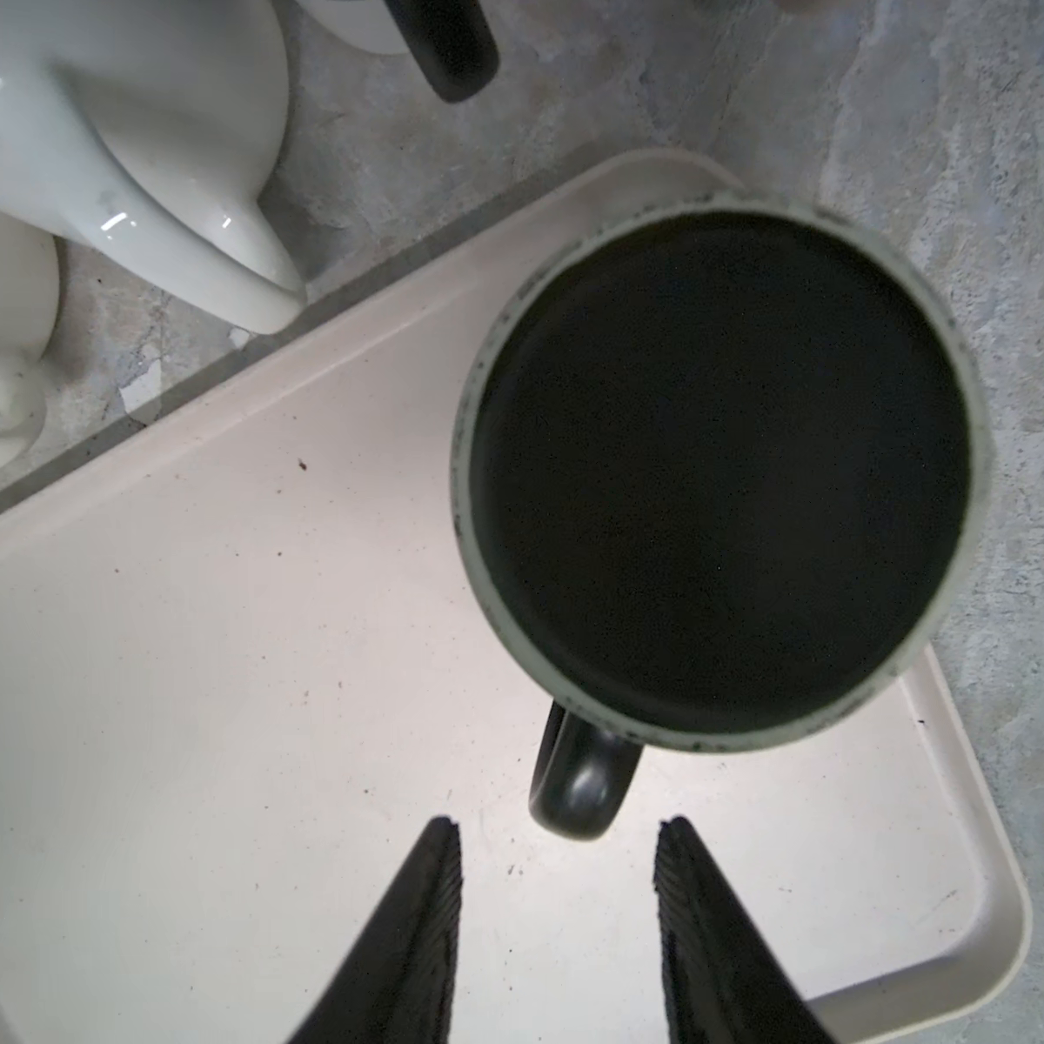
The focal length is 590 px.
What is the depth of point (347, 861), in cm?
21.4
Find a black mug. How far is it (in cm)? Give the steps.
Position in the image: (719, 470)
Endpoints: (646, 205), (795, 740)
Size in pixels = sqrt((795 - 646)**2 + (740 - 205)**2) = 555 px
True size ~ 7.8 cm
Distance from the camera = focal length * true size / size in pixels = 590 * 7.8 / 555 = 8.3 cm
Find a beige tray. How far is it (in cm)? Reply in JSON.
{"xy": [194, 723], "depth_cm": 21.1}
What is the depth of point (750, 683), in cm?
9.1
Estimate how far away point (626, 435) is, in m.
0.088
